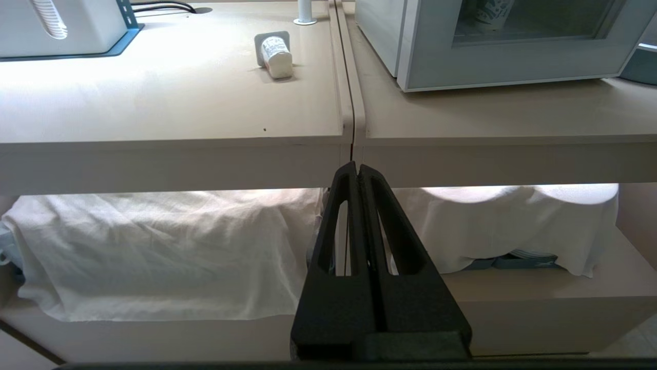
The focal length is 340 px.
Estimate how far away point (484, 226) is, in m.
0.761
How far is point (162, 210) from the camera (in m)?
0.780
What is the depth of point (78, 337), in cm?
87.7
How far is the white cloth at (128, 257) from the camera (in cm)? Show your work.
Actual span ≈ 65.8 cm
Opposite edges: (23, 260), (305, 253)
Span in pixels = √((305 - 23)² + (260 - 253)²) = 282 px
Distance from the camera = focal length × actual span / span in pixels = 340 × 65.8 / 282 = 79.3 cm
